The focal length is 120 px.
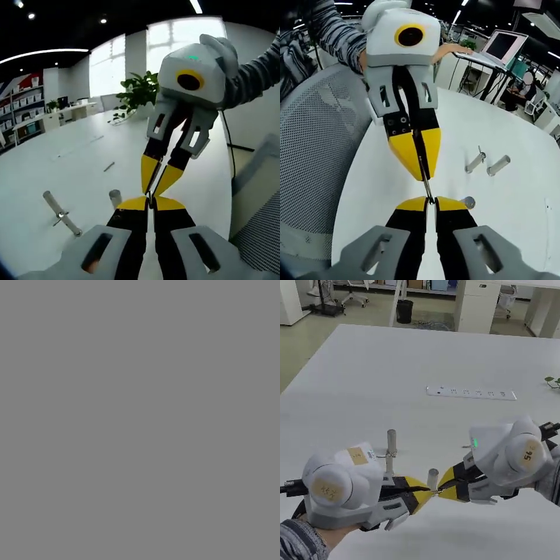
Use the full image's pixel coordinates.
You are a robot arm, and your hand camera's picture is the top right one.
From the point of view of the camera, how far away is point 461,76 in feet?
5.356

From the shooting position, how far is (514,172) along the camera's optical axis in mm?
265

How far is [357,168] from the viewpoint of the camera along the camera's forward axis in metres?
0.211

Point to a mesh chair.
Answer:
[295,164]

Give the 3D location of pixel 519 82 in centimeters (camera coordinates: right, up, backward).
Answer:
(184.6, 109.9, -156.0)

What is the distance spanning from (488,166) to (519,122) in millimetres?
408

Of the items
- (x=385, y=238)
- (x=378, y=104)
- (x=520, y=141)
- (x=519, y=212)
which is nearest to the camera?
(x=385, y=238)

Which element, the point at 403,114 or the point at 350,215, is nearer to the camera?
the point at 403,114

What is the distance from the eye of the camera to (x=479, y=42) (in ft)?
7.139

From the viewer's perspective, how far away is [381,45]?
3.32 inches

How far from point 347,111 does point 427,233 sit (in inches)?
11.36

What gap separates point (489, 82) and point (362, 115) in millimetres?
744

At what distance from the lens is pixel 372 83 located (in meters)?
0.109

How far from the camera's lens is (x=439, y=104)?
0.388 meters

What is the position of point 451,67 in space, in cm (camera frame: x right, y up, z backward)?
(46.8, 111.0, -162.4)

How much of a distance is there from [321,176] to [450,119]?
13.67 inches

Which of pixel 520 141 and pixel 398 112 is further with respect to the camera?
pixel 520 141

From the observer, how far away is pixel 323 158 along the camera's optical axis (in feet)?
0.578
